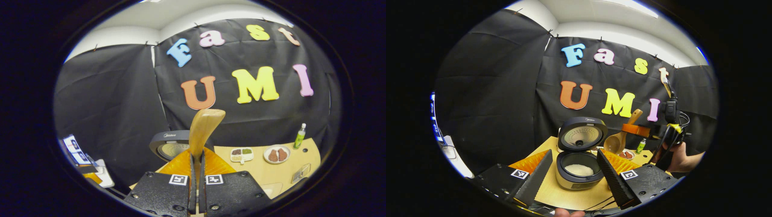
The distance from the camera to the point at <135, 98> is 80.0 cm.
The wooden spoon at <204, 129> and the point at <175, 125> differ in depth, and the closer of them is the wooden spoon at <204, 129>.
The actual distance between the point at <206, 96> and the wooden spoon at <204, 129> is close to 73.3 cm.
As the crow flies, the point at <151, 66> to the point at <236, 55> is 80.4 cm.
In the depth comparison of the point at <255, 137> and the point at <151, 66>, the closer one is the point at <255, 137>.
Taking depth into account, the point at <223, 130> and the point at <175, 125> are 48.7 cm apart.
